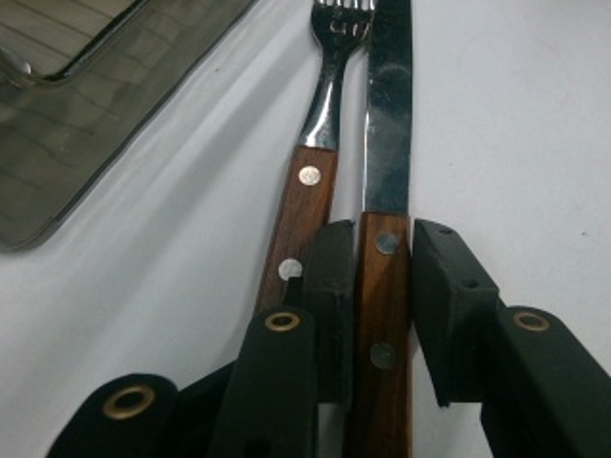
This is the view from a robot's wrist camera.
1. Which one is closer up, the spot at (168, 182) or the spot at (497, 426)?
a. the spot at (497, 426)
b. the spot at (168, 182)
a
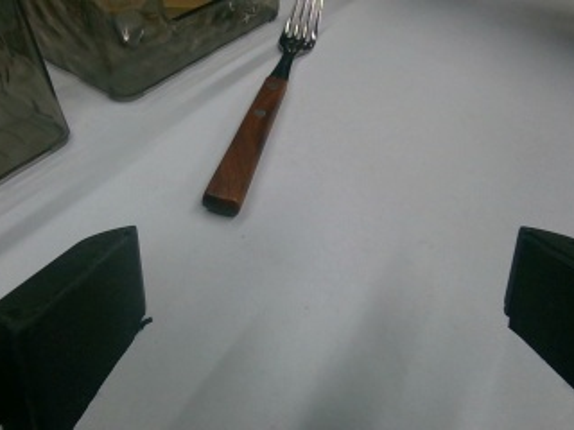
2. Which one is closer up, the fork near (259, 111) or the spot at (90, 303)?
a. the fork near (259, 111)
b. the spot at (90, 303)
b
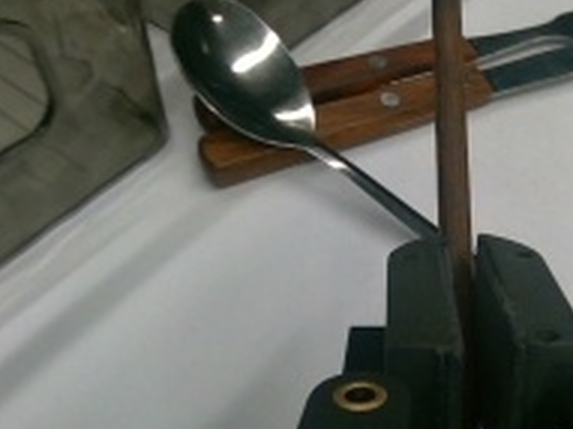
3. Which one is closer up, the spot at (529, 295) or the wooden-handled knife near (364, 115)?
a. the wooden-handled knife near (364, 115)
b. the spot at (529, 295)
b
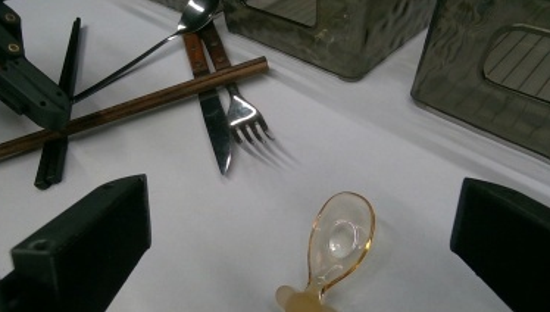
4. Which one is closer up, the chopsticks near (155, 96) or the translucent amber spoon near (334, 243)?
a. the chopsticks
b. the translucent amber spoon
b
